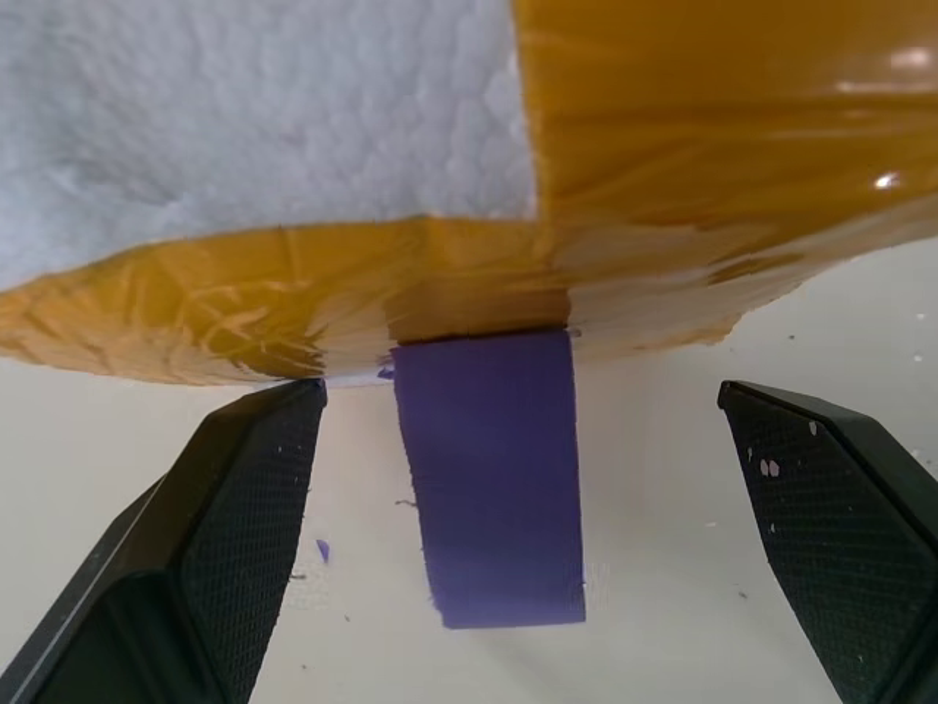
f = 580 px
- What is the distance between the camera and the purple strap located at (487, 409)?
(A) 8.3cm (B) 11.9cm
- (A) 8.3cm
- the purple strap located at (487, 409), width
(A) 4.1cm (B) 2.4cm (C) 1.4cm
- (B) 2.4cm
